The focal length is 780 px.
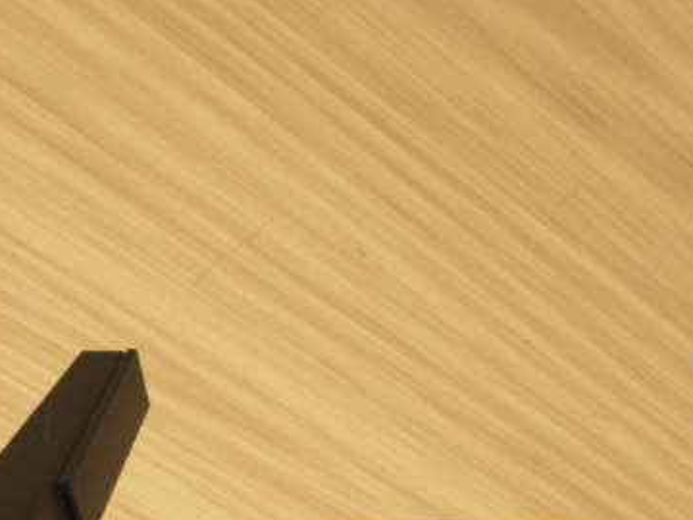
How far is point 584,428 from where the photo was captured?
21.7 centimetres

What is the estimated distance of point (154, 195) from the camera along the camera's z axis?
194mm

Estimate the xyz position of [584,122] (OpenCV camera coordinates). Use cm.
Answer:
(5.5, -3.2, 17.6)

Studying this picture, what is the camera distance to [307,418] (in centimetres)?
22.3

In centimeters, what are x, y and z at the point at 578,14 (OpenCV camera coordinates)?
(5.0, -5.3, 16.5)

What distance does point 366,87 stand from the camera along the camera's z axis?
17.7 cm

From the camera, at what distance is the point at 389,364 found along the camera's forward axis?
21.2 cm

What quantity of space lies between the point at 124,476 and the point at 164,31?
135 millimetres

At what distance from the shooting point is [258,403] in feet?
0.728

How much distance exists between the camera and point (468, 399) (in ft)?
0.707

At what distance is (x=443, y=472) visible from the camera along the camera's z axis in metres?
0.229

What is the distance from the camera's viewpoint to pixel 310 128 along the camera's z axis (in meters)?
0.182

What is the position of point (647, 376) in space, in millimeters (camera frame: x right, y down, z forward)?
(82, 32, 207)
